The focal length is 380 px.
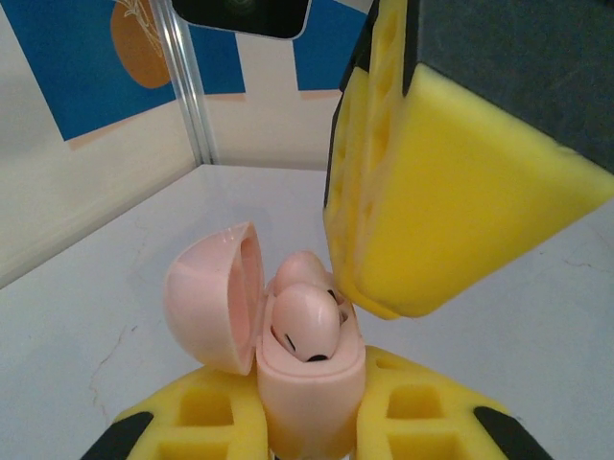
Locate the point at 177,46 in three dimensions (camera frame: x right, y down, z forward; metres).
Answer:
(-0.244, -0.341, 0.702)

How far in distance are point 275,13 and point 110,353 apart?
1.130 feet

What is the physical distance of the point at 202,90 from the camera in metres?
0.749

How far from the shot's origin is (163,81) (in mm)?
706

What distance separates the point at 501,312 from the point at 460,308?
0.111 feet

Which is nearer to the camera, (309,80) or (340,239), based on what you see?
(340,239)

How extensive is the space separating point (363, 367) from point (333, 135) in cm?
7.3

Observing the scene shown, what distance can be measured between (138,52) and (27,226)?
0.346 meters

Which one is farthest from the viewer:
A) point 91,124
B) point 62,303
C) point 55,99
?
point 91,124

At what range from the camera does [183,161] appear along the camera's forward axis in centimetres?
77.1

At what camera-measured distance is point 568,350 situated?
0.964ft

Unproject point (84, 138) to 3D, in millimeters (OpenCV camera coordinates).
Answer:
(-343, -138, 576)

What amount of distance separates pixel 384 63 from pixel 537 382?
29.2 cm

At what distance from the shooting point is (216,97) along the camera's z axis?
746mm

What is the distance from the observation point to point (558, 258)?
15.33 inches

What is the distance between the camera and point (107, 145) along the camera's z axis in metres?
0.612

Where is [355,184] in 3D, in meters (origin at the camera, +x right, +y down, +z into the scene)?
(0.010, -0.009, 0.082)

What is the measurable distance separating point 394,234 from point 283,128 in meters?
0.689

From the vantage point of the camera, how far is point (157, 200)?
2.092 feet

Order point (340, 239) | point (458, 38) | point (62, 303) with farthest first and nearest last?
1. point (62, 303)
2. point (340, 239)
3. point (458, 38)

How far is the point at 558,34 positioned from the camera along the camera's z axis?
0.199ft

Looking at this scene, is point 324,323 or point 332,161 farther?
point 332,161

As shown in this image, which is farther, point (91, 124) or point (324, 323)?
point (91, 124)
